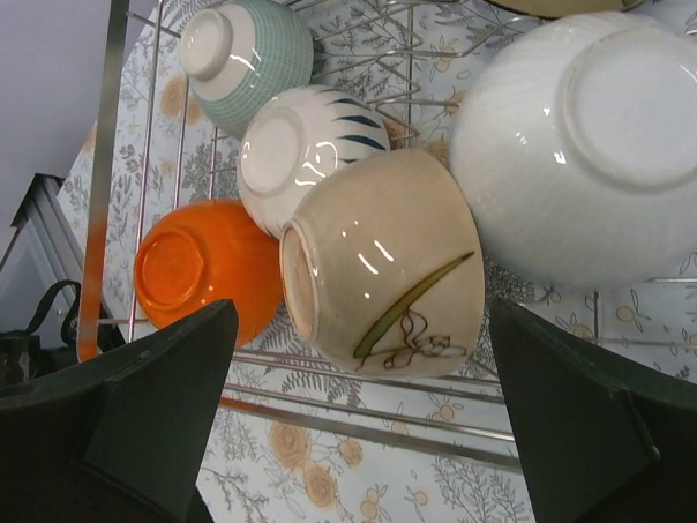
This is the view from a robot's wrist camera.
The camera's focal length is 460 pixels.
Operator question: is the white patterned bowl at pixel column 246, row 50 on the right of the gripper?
No.

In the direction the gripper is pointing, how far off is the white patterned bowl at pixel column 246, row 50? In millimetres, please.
Approximately 226 mm.

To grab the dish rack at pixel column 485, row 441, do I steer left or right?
Right, that's it.

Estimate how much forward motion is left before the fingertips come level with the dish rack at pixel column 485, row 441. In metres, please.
0.006 m in the pointing direction.

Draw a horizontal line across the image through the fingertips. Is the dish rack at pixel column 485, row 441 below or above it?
The dish rack at pixel column 485, row 441 appears below the fingertips in the image.

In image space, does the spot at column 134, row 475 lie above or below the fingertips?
The spot at column 134, row 475 appears below the fingertips in the frame.

